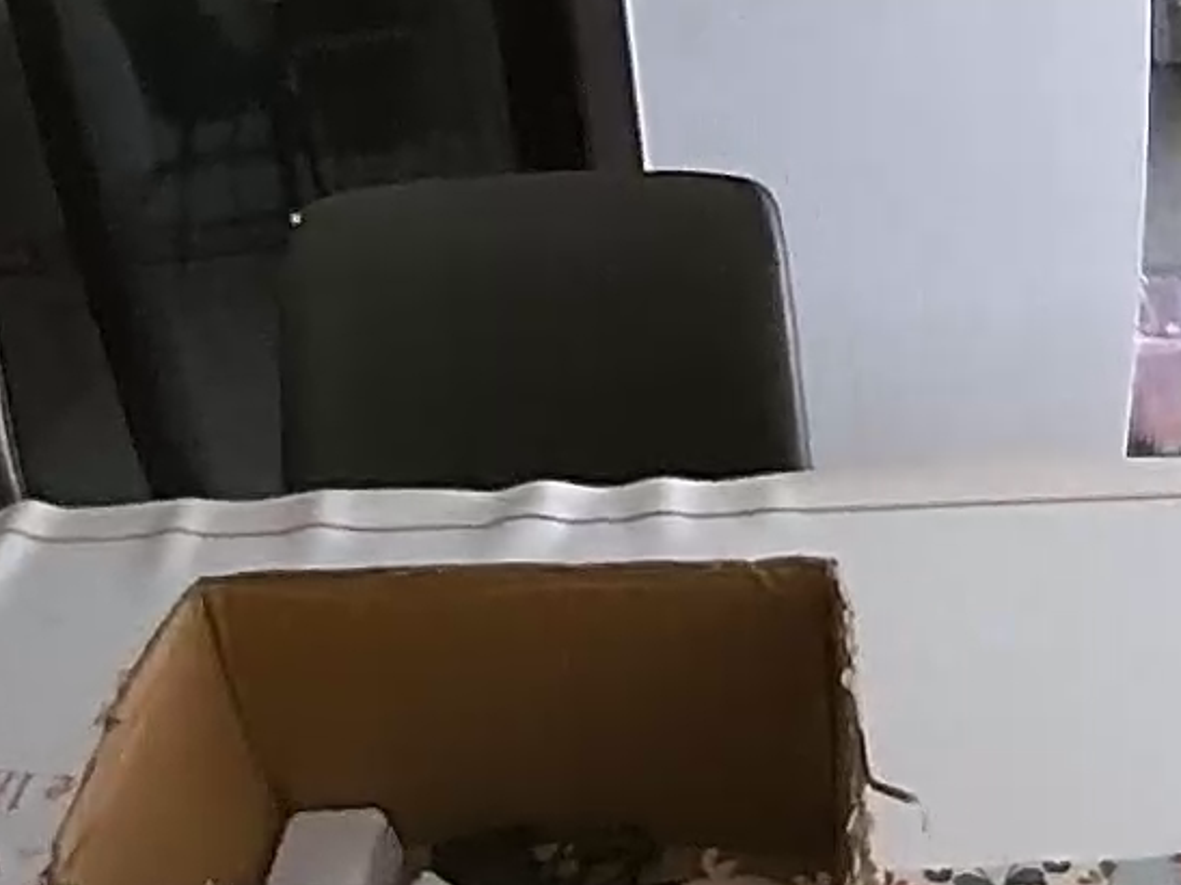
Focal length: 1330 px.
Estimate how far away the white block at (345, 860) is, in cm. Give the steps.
Actual span: about 5.4 cm
Opposite edges: (270, 860), (404, 860)
Apparent span = 404 - 270 = 134 px
Depth = focal length * actual span / apparent span = 1330 * 5.4 / 134 = 53.6 cm
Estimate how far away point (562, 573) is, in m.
0.449
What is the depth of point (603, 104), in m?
1.471
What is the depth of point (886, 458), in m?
1.699
